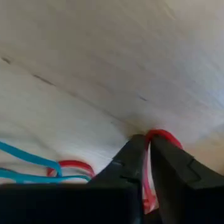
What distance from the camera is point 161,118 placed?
0.101 metres

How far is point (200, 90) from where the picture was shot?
0.302ft

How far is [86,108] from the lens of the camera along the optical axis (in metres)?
0.092

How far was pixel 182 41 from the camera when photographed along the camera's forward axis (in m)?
0.074

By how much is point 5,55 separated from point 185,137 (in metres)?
0.095

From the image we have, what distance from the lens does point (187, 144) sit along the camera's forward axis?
0.117 m

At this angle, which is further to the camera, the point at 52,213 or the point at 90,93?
the point at 90,93

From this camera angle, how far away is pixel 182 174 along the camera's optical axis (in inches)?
2.49

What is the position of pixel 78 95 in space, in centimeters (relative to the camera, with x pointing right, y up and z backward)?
(-1.4, 0.7, -8.7)

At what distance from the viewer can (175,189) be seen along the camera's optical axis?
0.067 metres

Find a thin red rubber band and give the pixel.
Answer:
(169, 137)

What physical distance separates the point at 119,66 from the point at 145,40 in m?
0.014

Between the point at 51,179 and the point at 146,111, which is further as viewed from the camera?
the point at 51,179

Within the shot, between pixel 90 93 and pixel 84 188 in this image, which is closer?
pixel 84 188

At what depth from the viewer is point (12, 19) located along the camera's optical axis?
6.5 centimetres

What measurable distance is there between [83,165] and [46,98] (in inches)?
2.02

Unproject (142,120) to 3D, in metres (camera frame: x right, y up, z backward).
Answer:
(0.015, -0.004, -0.101)
